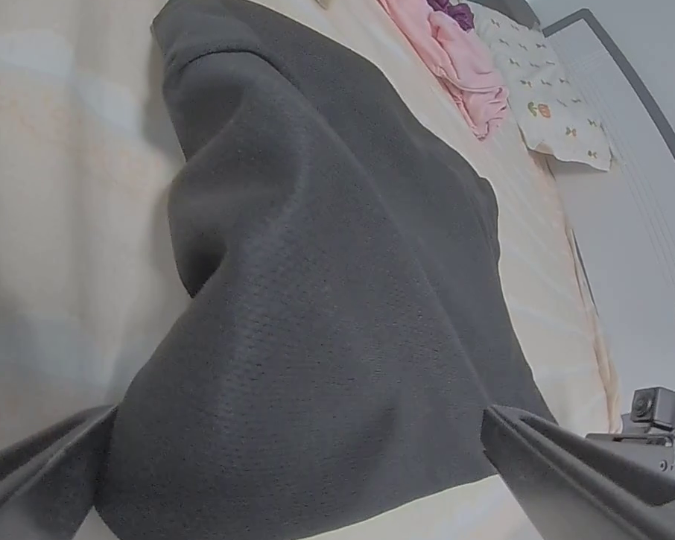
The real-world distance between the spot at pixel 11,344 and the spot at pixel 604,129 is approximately fifty-nine inches.
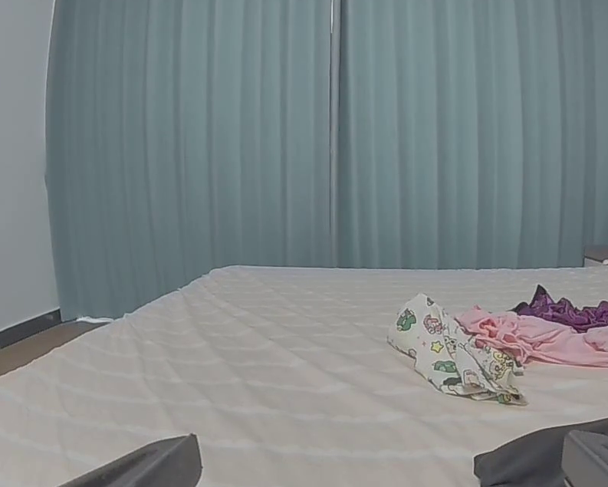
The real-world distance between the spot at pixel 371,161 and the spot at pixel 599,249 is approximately forty-eight inches.
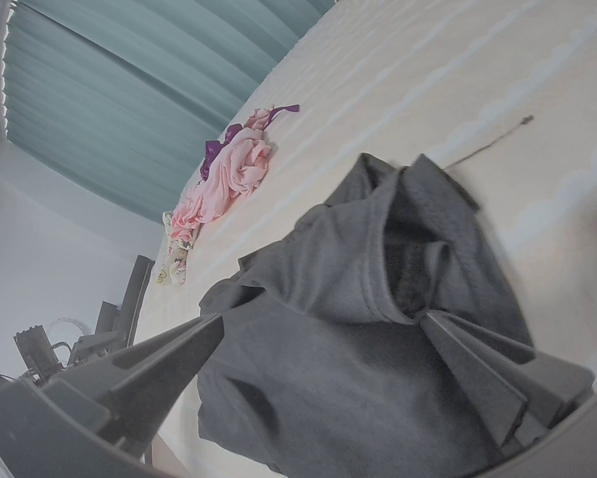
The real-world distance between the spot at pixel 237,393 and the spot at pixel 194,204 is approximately twenty inches.
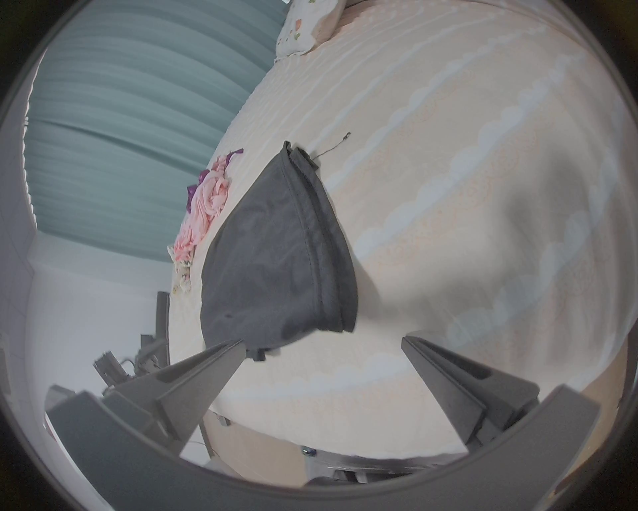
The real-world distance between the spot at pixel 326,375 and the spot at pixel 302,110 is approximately fourteen inches.
